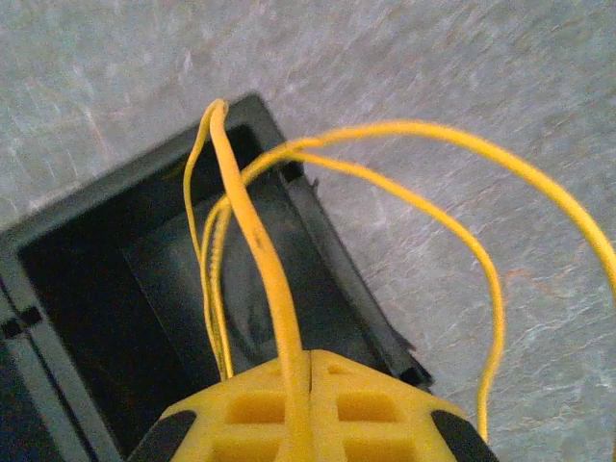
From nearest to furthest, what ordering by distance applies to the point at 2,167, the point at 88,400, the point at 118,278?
the point at 88,400 < the point at 118,278 < the point at 2,167

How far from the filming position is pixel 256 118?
143mm

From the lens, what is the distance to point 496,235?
221mm

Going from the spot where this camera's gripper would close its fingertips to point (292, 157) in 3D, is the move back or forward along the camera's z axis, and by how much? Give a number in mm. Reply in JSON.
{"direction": "forward", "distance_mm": 50}

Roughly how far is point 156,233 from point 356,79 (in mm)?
149

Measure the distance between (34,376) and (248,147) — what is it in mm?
120

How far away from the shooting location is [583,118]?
0.225 meters

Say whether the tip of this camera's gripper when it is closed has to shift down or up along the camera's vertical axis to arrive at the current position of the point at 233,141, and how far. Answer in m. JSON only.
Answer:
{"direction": "up", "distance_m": 0.070}

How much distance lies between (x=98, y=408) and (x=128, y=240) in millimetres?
92

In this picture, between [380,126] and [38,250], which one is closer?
[38,250]

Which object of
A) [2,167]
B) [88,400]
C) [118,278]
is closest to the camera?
[88,400]

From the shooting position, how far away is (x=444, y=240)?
221 millimetres

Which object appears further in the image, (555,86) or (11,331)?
(555,86)

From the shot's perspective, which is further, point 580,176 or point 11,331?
point 580,176

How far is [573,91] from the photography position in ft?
0.741

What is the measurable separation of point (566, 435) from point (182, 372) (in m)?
0.224

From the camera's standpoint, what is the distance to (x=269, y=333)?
0.214 metres

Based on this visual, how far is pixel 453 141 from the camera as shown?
0.224 m

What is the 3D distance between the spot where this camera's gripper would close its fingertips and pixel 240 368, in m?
0.135

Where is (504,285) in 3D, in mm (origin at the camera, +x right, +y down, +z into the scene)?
(113, 34, 220)

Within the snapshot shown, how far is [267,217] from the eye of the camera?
218mm

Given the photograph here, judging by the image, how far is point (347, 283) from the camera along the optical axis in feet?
0.465

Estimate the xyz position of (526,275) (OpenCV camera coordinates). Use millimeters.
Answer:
(126, 28, 220)

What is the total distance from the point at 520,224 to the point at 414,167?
71 mm

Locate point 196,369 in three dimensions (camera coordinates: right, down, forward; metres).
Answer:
(-0.066, 0.080, 0.213)

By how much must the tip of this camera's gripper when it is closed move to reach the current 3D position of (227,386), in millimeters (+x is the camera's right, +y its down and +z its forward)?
(-17, -4, -20)

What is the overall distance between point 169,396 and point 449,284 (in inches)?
6.45
